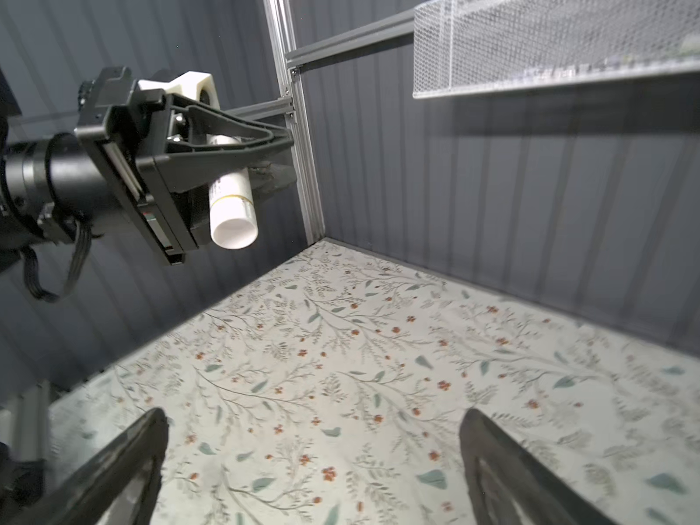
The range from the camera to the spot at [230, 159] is 15.7 cm.
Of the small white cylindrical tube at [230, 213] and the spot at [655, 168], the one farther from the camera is the spot at [655, 168].
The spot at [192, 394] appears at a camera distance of 47.6 cm.
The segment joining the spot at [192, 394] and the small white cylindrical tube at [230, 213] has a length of 45.3 cm.
